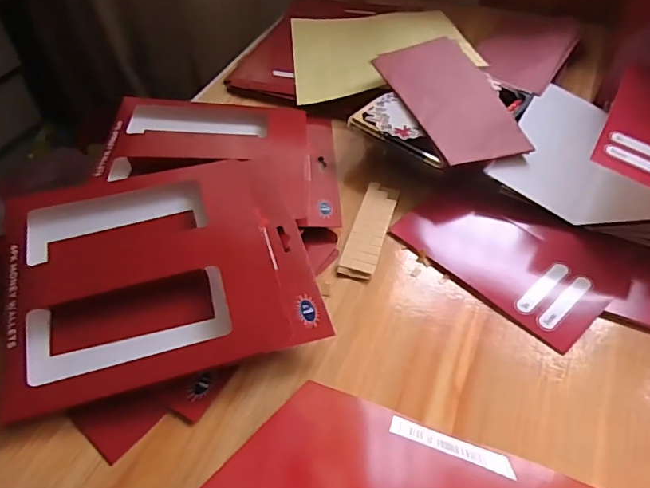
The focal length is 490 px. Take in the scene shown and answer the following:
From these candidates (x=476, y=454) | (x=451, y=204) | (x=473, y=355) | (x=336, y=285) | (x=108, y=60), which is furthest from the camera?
(x=108, y=60)

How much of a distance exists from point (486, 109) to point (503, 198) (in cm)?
9.5

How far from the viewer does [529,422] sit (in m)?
0.339

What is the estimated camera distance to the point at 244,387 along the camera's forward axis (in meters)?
0.346

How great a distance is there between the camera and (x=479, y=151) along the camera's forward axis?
46.1cm

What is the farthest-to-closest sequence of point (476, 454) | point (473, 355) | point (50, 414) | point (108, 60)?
point (108, 60)
point (473, 355)
point (50, 414)
point (476, 454)

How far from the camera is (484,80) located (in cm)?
52.6

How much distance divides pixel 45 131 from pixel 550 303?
3.386 feet

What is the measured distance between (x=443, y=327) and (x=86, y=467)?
0.273 meters

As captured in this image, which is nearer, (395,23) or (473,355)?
(473,355)

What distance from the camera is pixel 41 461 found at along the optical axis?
0.307 metres

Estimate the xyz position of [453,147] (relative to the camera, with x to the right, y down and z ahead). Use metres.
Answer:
(0.116, -0.088, 0.461)

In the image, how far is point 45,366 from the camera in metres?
0.333

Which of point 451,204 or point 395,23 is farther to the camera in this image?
point 395,23

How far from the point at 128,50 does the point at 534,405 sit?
99.8 cm

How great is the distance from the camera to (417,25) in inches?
25.57

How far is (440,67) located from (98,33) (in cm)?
79.6

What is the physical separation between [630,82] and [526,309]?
0.825 ft

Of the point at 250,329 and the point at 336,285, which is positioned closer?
the point at 250,329

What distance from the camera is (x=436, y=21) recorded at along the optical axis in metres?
0.668

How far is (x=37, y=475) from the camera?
0.303m

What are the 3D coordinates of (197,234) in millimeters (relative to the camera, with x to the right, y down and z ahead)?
(-105, -7, 395)

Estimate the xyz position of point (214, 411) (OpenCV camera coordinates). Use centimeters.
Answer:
(-7.8, 11.8, 33.5)
